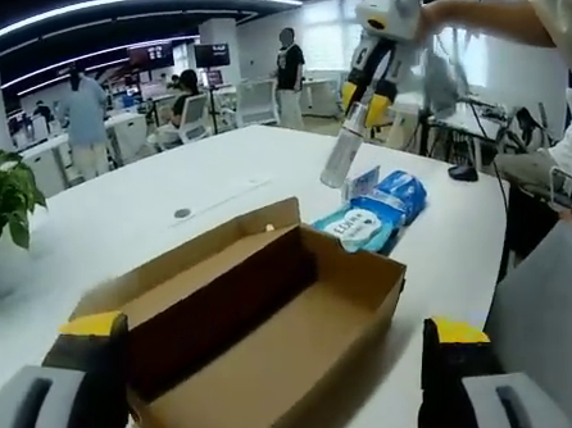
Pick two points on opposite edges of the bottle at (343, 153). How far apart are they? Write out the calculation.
Actual size ≈ 12.1 cm
Endpoints: (328, 186), (365, 105)
Size in the image = √((365 - 328)² + (186 - 105)²) = 89 px
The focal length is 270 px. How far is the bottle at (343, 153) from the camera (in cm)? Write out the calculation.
Distance = focal length × actual size / size in the image = 270 × 12.1 / 89 = 36.7 cm
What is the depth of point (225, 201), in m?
0.625
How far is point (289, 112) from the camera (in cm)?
369.3
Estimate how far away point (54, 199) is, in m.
0.748
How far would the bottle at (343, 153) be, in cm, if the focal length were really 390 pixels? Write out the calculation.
Distance = focal length × actual size / size in the image = 390 × 12.1 / 89 = 53.0 cm
